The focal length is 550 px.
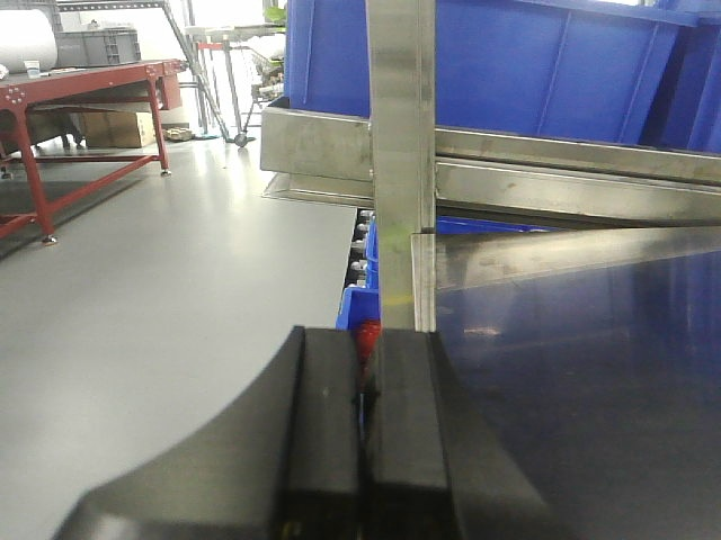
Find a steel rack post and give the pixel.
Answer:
(402, 145)

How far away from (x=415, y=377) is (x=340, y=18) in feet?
1.968

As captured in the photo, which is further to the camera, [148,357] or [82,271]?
[82,271]

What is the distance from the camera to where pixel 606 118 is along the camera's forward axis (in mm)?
678

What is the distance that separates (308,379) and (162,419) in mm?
1601

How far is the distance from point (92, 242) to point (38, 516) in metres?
1.477

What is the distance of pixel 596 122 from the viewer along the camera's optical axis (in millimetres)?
680

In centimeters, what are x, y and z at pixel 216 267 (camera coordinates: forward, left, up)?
(241.6, 56.7, -9.5)

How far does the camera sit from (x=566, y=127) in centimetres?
68.3

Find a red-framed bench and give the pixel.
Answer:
(68,90)

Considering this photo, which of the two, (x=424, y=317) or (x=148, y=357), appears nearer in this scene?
(x=424, y=317)

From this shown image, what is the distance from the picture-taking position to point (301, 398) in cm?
9.3

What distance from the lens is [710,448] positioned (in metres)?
0.285

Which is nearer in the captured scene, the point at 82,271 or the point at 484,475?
the point at 484,475

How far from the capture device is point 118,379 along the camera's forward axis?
169.4 centimetres

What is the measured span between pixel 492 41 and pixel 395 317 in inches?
13.33

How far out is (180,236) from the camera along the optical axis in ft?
8.912

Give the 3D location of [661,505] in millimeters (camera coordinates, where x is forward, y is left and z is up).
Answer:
(254, -143, -119)

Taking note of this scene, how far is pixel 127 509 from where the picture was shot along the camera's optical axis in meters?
0.059
